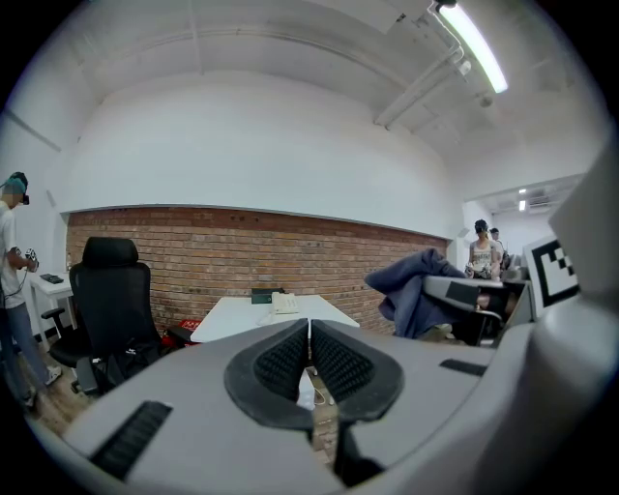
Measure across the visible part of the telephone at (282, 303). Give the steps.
Actual size ≈ 16.2 cm
Edge pixels: (272, 303), (297, 303)
Size in pixels = 297 − 272 = 25 px
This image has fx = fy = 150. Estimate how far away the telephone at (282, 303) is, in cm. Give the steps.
Distance = focal length × actual size / size in pixels = 150 × 16.2 / 25 = 97.2 cm
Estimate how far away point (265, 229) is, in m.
1.160
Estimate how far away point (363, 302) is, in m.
1.443
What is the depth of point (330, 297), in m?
1.321
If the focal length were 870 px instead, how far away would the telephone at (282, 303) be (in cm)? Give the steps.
Distance = focal length × actual size / size in pixels = 870 × 16.2 / 25 = 563.8 cm
